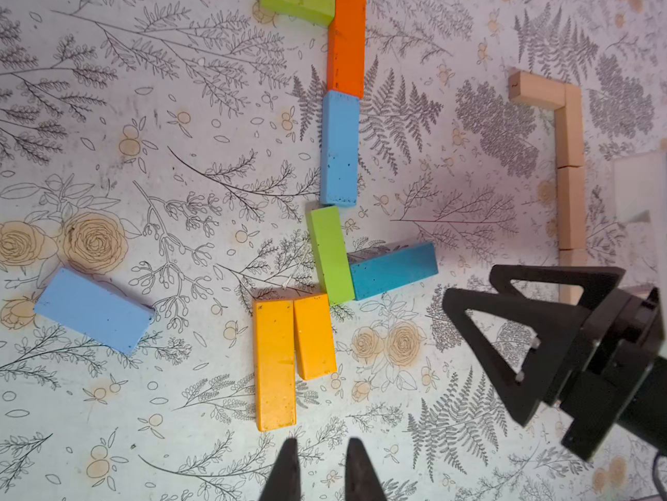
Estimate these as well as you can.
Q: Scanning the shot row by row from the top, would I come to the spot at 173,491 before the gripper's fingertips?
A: No.
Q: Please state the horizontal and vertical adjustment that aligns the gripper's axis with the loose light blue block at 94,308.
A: Move 14.3 cm to the left and 3.7 cm down.
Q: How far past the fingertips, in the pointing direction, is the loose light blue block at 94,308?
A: I'd say 11.5 cm.
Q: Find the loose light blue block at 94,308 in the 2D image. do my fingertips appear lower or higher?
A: The fingertips are lower in the 2D image.
